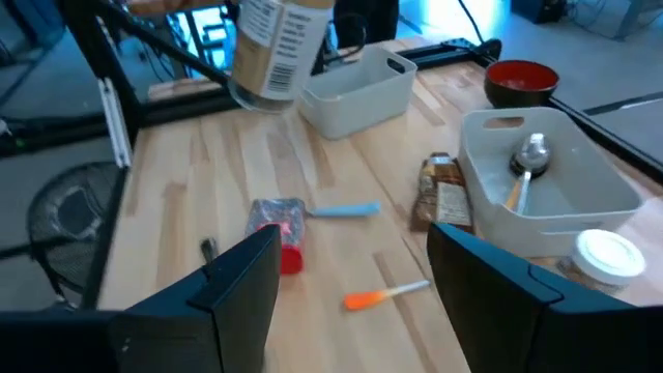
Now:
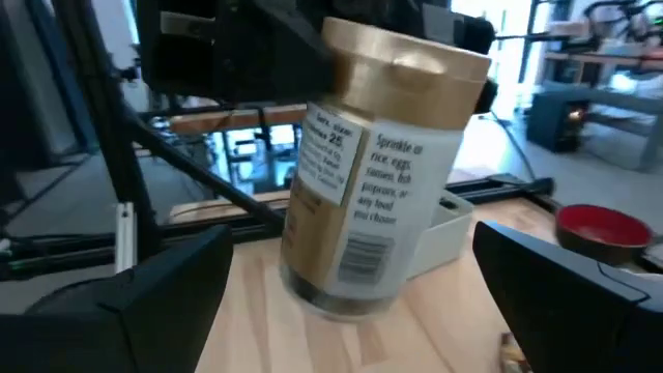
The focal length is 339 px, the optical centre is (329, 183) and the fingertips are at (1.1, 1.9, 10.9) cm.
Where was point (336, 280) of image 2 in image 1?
[266, 89]
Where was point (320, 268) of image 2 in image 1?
[257, 83]
